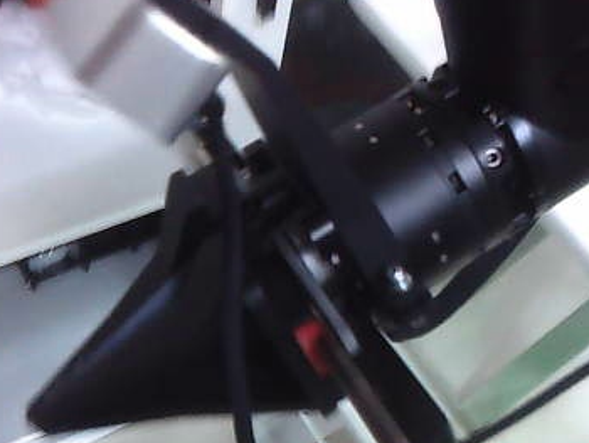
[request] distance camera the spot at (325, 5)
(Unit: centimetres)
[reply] It's roughly 70.3 cm from the lens.
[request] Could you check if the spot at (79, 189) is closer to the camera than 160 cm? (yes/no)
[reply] Yes
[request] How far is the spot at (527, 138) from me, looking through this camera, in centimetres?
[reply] I'd estimate 21.2 cm.
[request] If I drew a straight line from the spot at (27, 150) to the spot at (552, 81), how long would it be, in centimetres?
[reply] Best guess: 69.8 cm.
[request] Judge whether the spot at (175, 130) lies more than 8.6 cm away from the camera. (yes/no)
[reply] Yes
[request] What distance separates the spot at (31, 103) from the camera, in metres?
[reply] 0.844 m, roughly.
